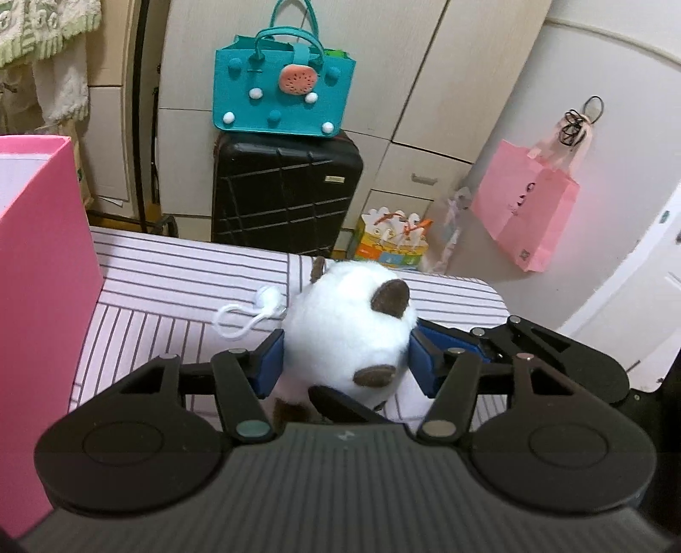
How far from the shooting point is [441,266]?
1.131 metres

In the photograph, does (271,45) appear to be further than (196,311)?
Yes

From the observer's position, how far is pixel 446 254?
1.095m

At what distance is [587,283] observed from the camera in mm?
582

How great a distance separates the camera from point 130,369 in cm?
14.7

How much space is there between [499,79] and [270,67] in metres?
0.711

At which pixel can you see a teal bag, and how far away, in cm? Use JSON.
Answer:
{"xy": [281, 94], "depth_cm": 60.0}

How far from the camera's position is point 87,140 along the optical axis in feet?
2.507

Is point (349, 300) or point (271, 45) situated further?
point (271, 45)

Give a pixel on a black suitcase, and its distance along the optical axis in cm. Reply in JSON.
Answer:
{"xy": [285, 191], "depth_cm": 71.9}

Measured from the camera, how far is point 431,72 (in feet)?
2.522

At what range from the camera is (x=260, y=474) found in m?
0.043

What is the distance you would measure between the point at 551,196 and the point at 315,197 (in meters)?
0.580

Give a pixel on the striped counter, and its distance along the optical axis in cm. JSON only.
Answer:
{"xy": [178, 281], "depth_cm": 20.1}

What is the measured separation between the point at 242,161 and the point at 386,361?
0.623 meters

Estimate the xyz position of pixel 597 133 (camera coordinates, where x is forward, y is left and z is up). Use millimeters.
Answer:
(551, -629, 320)

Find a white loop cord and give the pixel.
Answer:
(251, 315)

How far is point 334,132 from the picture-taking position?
697mm

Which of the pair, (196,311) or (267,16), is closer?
(196,311)

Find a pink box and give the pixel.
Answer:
[38,263]

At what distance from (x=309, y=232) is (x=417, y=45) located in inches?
23.65

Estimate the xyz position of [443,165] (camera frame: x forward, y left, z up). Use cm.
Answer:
(102.4, -34.1, 33.5)
